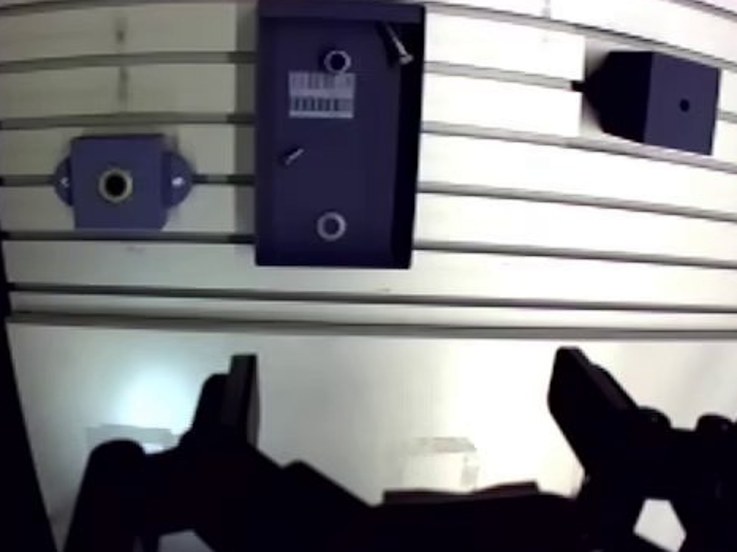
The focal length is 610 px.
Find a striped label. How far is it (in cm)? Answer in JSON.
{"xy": [320, 90], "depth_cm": 45.4}
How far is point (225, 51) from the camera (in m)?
0.448
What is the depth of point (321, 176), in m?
0.480
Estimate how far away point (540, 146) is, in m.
0.476
